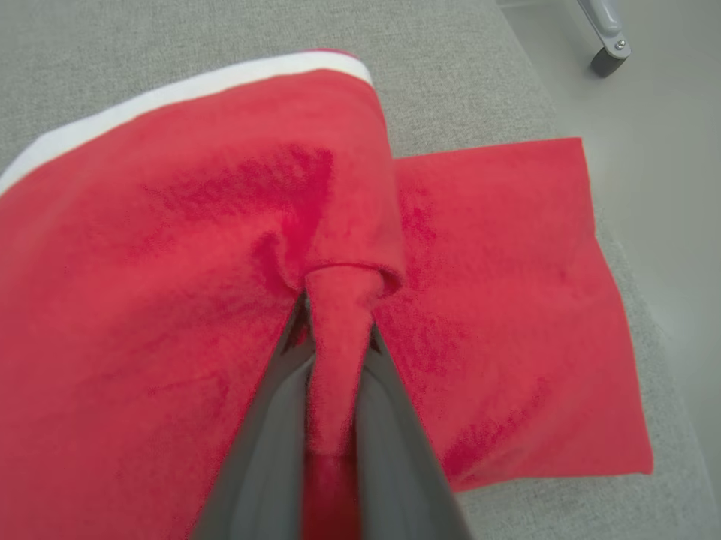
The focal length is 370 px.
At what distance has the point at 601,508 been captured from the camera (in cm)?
17.3

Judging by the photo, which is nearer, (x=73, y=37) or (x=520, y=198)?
(x=520, y=198)

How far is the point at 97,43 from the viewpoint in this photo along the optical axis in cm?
19.8

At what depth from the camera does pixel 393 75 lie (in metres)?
0.219

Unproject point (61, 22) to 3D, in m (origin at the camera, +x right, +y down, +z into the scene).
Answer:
(-0.185, -0.156, 0.202)

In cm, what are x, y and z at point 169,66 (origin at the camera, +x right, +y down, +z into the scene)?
(-10.9, -11.7, 19.8)

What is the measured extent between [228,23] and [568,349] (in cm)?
24.9

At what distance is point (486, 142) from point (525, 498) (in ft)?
0.571

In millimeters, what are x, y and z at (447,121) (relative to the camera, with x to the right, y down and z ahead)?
(48, -83, 213)

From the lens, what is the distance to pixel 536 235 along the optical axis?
0.158 metres

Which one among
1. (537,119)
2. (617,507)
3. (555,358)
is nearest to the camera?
(555,358)

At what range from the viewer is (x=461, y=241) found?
155 millimetres

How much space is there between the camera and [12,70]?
18.5cm

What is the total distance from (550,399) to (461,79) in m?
0.181

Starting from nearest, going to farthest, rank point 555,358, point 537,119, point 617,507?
1. point 555,358
2. point 617,507
3. point 537,119

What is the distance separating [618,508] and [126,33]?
14.12 inches

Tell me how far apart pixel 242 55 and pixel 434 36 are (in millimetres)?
121

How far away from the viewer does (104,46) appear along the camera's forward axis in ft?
0.650

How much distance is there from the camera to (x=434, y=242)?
153 millimetres

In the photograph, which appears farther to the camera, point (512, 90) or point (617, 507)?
point (512, 90)

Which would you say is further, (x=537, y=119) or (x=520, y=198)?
(x=537, y=119)

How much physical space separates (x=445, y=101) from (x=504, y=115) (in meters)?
0.034

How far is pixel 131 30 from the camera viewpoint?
0.205 meters
